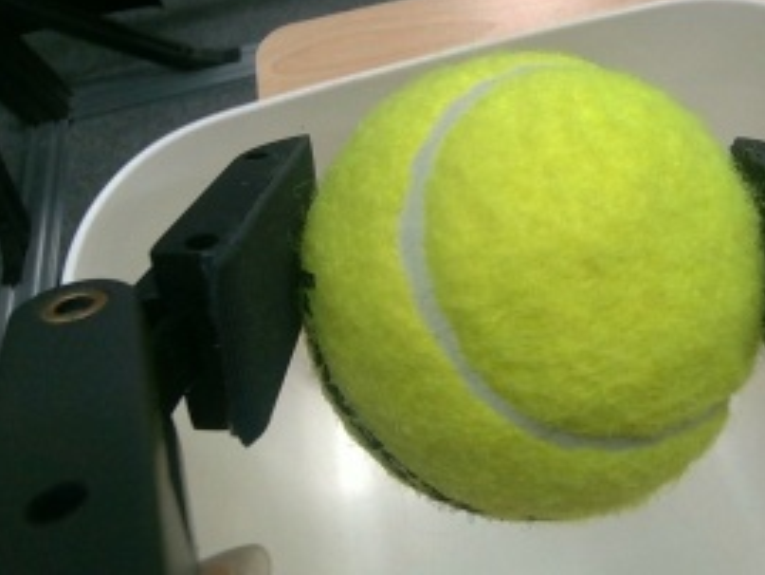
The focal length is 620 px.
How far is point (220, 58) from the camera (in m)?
1.240
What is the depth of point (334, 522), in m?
0.226
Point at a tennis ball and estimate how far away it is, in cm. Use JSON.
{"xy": [533, 257], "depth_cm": 7.6}
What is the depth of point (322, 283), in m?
0.091
